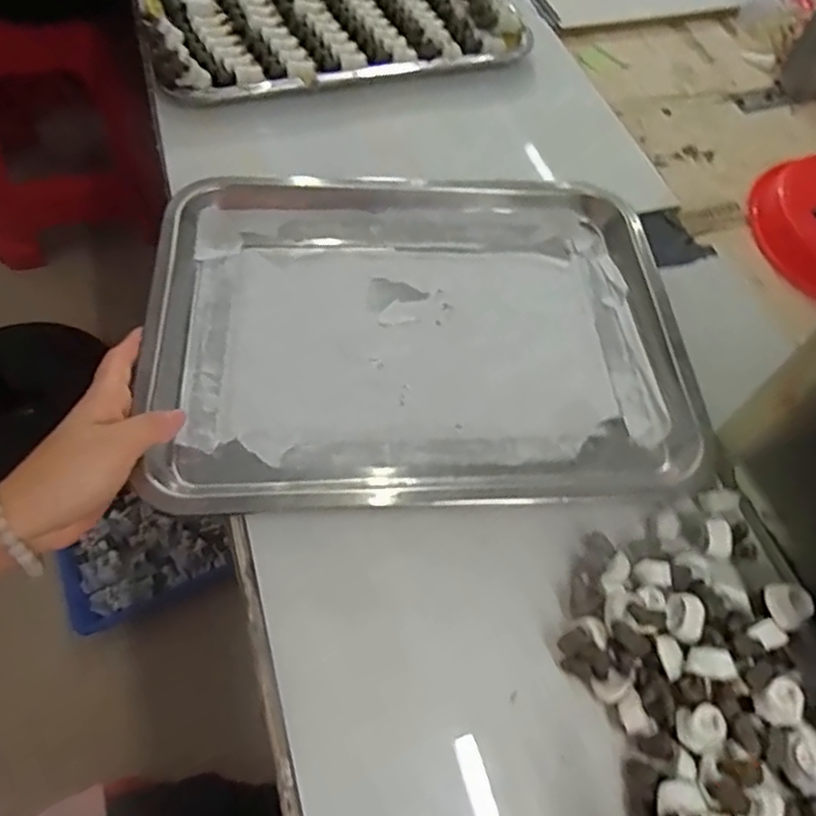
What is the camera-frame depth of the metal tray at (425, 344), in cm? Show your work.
Edges: (134, 388), (701, 392)
True size across the view ≈ 38.6 cm
Size in pixels = √((701 − 134)² + (392 − 388)²) = 567 px
Focal length ≈ 690 px
Distance = focal length × true size / size in pixels = 690 × 38.6 / 567 = 47.0 cm
